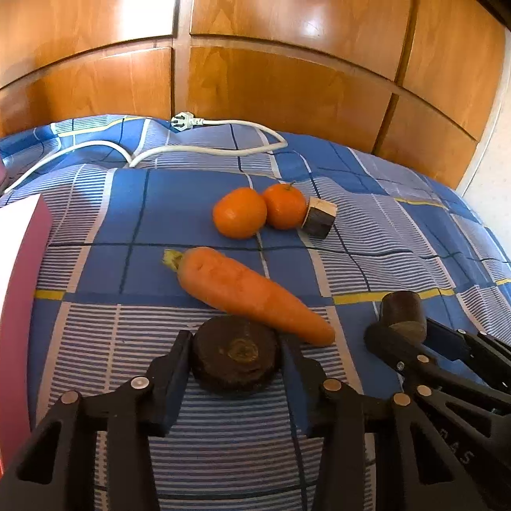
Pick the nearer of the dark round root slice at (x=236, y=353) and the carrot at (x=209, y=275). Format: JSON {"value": "dark round root slice"}
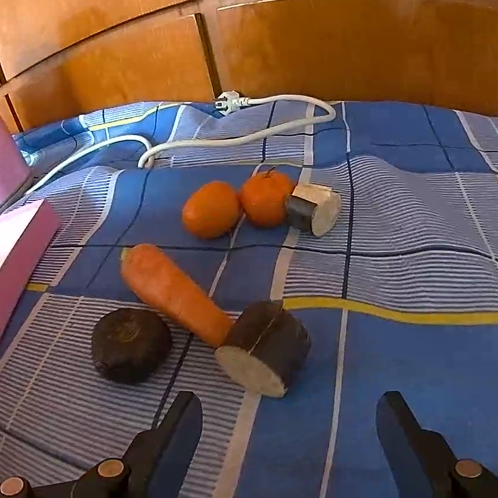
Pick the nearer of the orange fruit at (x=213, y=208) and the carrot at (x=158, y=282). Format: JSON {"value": "carrot"}
